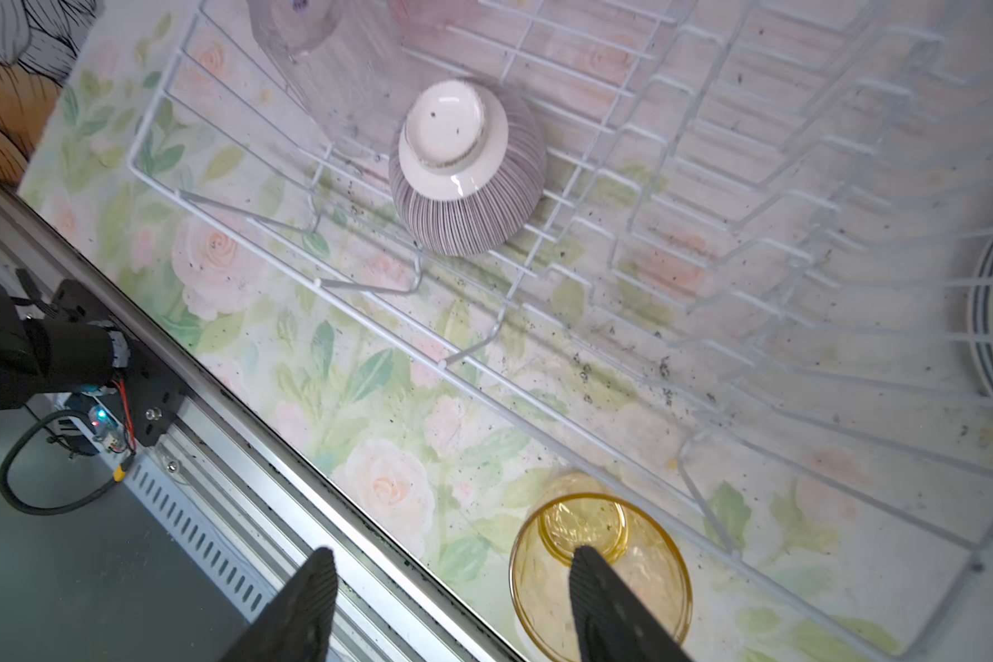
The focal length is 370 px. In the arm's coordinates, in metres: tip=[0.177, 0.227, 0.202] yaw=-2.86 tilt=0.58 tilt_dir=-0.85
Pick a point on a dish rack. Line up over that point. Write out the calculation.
Dish rack: at (781, 137)
Spot straight below the gripper: (519, 438)
Gap right in the image ≈ 0.174 m
Gap up in the image ≈ 0.191 m
Image right, in the arm's axes = (cos(yaw), sin(yaw)) = (cos(-2.86), sin(-2.86)) = (-0.961, -0.278)
Image up, in the arm's axes = (-sin(yaw), cos(yaw)) = (0.278, -0.961)
Move = gap right × image right + gap up × image up = 0.174 × (-0.961, -0.278) + 0.191 × (0.278, -0.961) = (-0.114, -0.232) m
Target = tip + move = (0.177, 0.227) + (-0.114, -0.232) = (0.063, -0.005) m
Length of the move = √((-0.114)² + (-0.232)²) = 0.258 m
Lined up already (within 0.02 m)? 0.258 ≥ 0.02, so no
